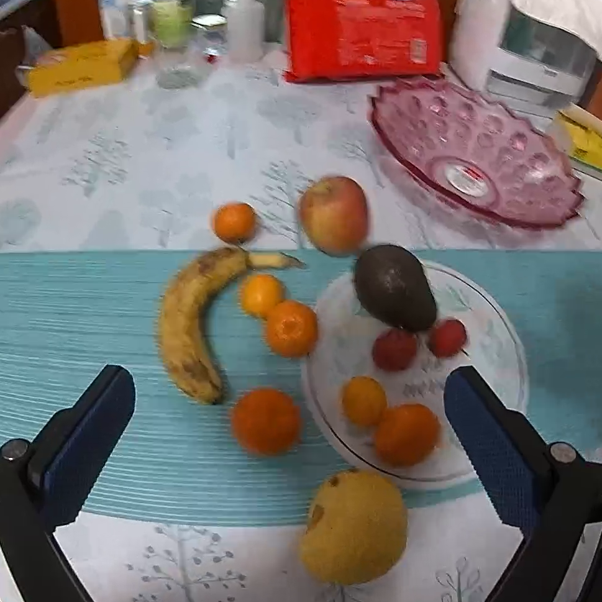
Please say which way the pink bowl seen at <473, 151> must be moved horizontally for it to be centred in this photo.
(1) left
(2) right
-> 1
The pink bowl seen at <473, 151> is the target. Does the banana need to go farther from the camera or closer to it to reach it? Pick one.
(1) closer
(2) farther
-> 2
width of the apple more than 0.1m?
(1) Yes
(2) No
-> 2
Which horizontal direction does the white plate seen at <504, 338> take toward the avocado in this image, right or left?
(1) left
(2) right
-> 1
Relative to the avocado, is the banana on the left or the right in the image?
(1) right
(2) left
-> 2
